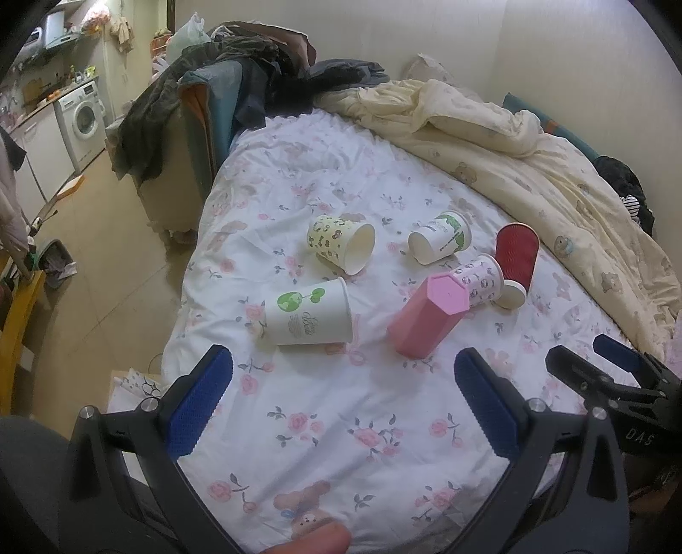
### Give me the depth of the pink-printed cup at pixel 481,279. Report lengths in mm. Leave out the unit.
307

### Give me the depth of the floral bed sheet at pixel 341,409. Report lengths in mm. Leave out the unit.
235

### Give me the depth of the green tree at pixel 290,302. Report lengths in mm. Leave out the unit.
247

### Give me the depth of pixel 544,210. Report lengths in mm. Leave out the unit.
439

### Give me the depth of the pink hexagonal cup at pixel 426,318. Report lengths in mm. Leave out the unit.
243

### Give me the depth of the yellow patterned cup at pixel 341,243. Report lengths in mm. Leave out the unit.
313

